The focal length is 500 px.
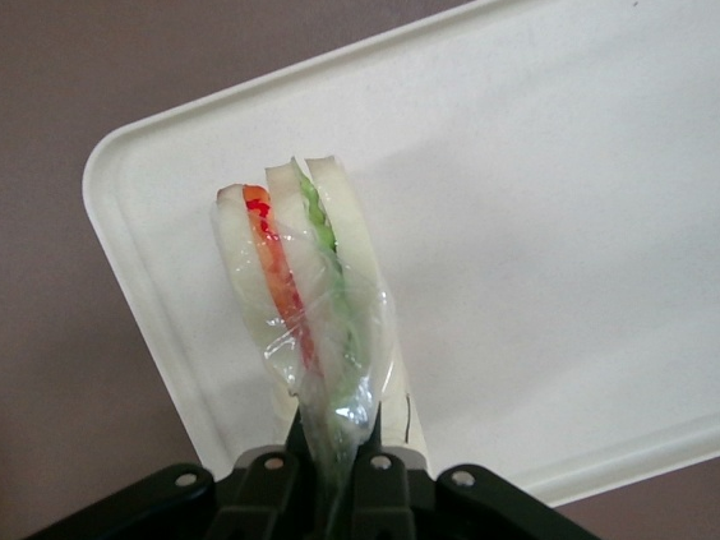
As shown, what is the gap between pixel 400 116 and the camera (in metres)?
0.242

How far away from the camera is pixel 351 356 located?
14.1cm

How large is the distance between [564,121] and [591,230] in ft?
0.188

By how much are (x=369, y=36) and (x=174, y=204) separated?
0.128 meters

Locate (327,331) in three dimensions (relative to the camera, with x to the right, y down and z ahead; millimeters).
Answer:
(-9, 18, 146)

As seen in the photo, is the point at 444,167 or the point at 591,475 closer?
the point at 444,167

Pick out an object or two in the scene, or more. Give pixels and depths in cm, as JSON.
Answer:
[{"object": "wrapped sandwich", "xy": [304, 310], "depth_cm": 15.1}, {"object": "tray", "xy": [581, 210], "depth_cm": 25.0}]

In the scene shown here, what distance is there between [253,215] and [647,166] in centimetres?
19.9

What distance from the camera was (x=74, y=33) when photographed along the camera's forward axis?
0.788 ft

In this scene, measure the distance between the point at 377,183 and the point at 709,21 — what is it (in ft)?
0.581

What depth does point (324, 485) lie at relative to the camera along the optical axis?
0.125 meters

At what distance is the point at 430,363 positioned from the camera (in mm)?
268

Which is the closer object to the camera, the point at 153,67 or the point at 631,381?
the point at 153,67

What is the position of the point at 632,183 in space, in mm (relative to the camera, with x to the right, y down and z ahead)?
(139, -44, 246)

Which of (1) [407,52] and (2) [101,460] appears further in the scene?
(2) [101,460]

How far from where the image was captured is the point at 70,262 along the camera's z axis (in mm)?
263

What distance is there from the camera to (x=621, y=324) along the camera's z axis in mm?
262

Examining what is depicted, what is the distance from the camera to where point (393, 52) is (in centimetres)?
23.6
